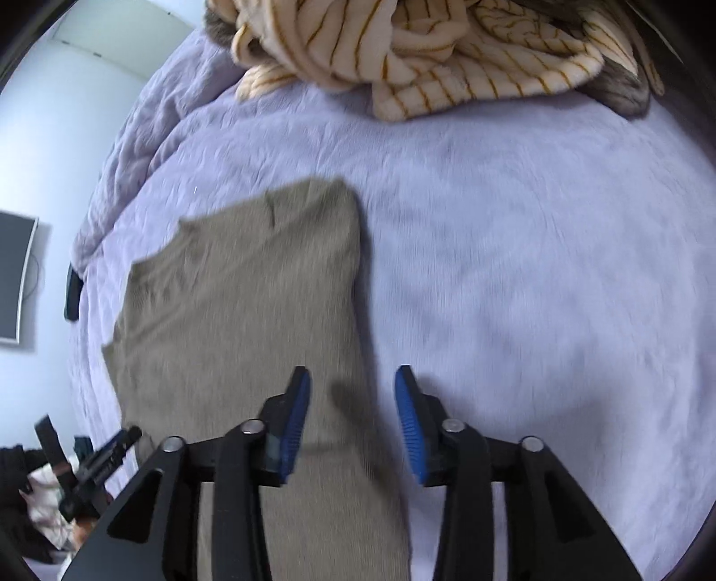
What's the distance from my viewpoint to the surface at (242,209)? Around 20.7 centimetres.
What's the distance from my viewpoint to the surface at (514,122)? Around 12.1 centimetres.
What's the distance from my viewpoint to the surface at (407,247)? Around 14.9 centimetres.
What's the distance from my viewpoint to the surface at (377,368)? Around 15.2 centimetres.
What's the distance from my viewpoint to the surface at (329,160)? Around 17.6 centimetres.
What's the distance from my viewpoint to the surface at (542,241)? Around 11.5 centimetres.
